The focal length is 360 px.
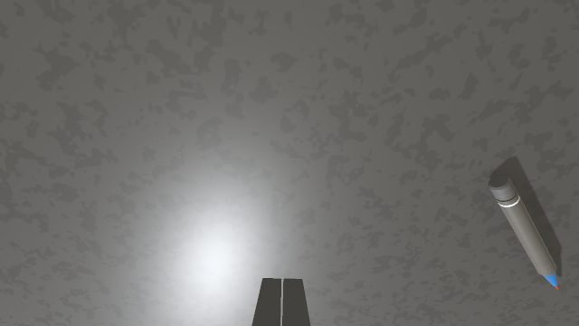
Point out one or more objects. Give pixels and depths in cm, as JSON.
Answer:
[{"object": "pen", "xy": [524, 226], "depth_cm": 18.7}]

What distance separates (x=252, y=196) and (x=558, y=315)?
227 mm

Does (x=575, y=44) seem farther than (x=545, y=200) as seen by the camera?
No

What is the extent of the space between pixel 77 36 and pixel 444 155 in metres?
0.173

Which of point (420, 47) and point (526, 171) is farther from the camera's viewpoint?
point (526, 171)

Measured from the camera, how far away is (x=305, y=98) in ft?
0.523

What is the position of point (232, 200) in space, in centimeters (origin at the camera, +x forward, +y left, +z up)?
(18.8, 3.0, -2.0)

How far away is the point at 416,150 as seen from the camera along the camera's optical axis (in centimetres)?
17.4

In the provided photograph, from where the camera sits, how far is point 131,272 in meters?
0.213

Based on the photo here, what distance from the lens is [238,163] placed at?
0.176m

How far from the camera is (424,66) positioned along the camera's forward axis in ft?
0.503

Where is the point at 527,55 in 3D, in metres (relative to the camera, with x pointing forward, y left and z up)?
(0.152, -0.102, 0.046)

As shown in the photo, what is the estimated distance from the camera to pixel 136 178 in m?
0.179

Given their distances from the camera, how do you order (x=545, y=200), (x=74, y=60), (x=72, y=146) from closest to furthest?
(x=74, y=60)
(x=72, y=146)
(x=545, y=200)

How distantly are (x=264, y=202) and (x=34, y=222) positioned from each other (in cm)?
12.5

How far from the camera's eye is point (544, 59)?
0.501ft

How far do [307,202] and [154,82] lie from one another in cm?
9.5

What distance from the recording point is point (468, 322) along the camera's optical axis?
9.62 inches
